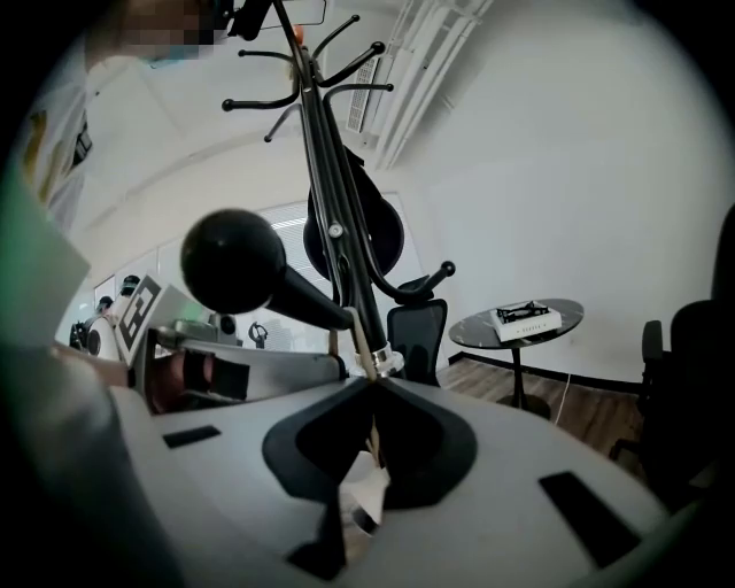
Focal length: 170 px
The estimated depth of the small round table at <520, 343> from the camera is 22 inches.
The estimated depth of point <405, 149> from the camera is 77 inches.
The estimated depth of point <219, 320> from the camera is 5 inches.
